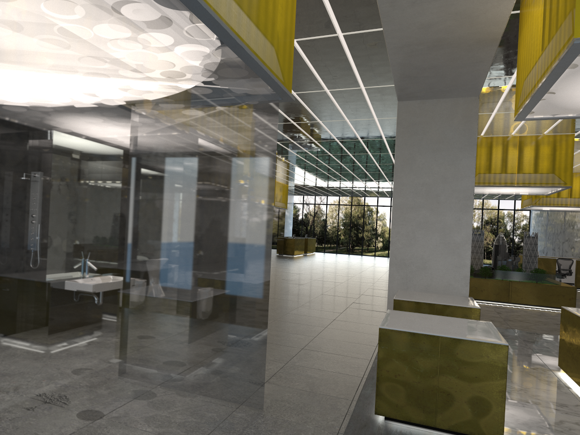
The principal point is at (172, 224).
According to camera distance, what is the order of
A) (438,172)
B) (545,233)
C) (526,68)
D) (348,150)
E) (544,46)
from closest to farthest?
(544,46), (526,68), (438,172), (348,150), (545,233)

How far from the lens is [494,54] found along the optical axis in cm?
810

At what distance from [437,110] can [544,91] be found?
17.0 feet

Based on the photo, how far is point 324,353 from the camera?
8.90 m

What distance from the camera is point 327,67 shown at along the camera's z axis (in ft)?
35.2

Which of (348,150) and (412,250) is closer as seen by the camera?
(412,250)

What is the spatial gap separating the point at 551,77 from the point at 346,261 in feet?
110

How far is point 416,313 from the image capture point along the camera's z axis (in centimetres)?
689

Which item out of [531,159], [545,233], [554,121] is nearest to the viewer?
[554,121]

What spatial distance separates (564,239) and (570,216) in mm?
1740

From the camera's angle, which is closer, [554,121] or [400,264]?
[400,264]

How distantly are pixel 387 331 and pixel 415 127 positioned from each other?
7.06 metres

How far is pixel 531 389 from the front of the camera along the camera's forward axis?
7.42 m

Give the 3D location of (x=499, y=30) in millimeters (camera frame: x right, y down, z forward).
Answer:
(4843, -2877, 7149)

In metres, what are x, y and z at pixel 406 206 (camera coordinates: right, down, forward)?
(5.39, -0.42, 11.12)

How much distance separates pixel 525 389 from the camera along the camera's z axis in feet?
24.3

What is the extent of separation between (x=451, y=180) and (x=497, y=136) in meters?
8.39

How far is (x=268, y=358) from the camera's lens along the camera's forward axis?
8390 millimetres

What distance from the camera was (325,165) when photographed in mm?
26886

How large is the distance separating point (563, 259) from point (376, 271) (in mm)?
9323

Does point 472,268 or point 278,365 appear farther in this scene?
point 472,268

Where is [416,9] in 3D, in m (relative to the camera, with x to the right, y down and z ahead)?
(3.36, -2.95, 6.64)

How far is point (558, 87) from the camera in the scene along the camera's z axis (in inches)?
231
